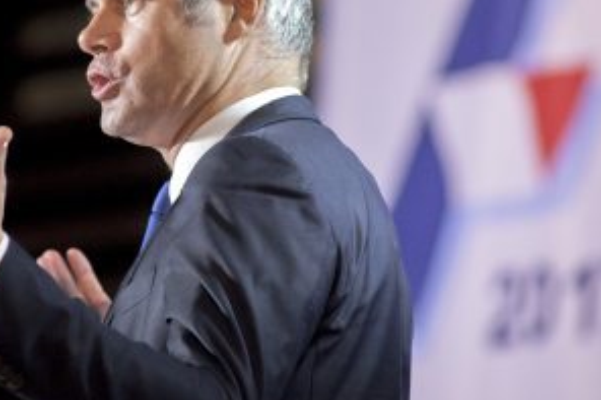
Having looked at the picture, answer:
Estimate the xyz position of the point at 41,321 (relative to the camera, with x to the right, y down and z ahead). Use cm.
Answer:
(-26, 12, 428)

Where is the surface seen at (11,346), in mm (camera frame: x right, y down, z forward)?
(-289, 146, 4256)

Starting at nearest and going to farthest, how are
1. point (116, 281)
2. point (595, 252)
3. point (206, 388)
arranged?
point (206, 388)
point (595, 252)
point (116, 281)

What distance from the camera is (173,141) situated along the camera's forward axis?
5.29 m

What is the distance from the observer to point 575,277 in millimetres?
9309

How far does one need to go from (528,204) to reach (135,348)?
5.40 metres

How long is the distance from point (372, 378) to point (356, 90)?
5654 millimetres

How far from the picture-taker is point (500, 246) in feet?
31.7

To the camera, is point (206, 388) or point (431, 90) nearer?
point (206, 388)

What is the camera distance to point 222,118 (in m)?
5.11

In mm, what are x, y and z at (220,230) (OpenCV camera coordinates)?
(-85, 32, 4513)

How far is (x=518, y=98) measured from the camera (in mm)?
9893

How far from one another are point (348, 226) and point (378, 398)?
194mm

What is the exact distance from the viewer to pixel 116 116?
5277 mm

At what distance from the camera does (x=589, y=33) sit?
965 cm

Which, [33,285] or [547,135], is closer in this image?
[33,285]

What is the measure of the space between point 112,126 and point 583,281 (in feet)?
13.4

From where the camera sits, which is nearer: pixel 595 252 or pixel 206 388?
pixel 206 388

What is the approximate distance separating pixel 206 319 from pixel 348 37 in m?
6.08

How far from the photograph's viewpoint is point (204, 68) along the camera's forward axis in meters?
5.23

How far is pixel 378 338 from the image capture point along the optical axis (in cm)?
478

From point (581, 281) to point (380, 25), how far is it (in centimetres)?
132

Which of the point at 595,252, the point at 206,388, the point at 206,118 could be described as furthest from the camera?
the point at 595,252
